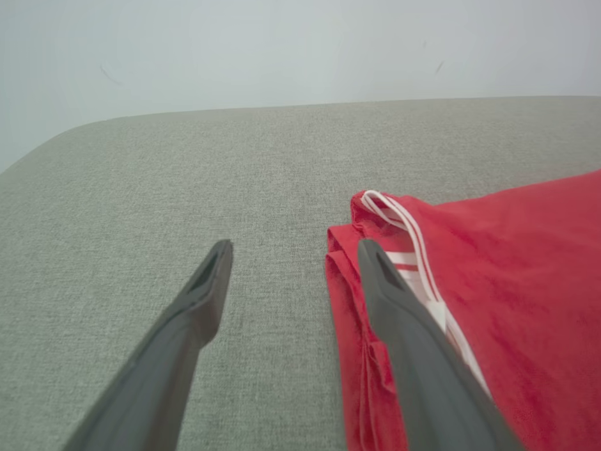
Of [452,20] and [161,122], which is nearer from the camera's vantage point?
[161,122]

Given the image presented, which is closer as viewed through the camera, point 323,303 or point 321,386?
point 321,386

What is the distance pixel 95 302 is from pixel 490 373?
0.203 meters

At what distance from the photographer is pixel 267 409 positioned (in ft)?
0.428

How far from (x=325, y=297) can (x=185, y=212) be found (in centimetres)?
12.4

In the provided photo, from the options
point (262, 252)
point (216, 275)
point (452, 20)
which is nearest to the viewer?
point (216, 275)

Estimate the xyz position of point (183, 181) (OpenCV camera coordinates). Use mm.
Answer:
(-97, -36, 256)

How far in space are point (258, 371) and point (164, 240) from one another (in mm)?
111

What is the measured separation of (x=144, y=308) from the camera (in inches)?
6.55

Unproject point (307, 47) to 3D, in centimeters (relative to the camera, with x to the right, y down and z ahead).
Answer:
(1.3, -30.3, 53.4)

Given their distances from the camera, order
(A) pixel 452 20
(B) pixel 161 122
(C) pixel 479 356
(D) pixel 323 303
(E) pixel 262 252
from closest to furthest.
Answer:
(C) pixel 479 356 → (D) pixel 323 303 → (E) pixel 262 252 → (B) pixel 161 122 → (A) pixel 452 20

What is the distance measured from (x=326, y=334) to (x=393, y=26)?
54.8 centimetres

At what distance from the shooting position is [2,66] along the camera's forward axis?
53.1 centimetres

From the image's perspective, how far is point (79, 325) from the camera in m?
0.160

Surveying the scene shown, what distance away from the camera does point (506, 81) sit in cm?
56.9

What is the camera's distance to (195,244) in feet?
0.652

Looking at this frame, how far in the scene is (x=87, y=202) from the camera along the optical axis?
24.5 cm

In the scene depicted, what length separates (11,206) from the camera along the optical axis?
25.8 centimetres

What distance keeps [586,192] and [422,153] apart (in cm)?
11.6

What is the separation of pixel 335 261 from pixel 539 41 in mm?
628

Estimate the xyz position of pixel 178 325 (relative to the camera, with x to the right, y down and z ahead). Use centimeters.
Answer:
(-2.9, 2.4, 7.1)

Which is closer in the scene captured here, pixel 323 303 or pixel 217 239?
pixel 323 303

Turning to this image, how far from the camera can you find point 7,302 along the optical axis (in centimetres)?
17.4
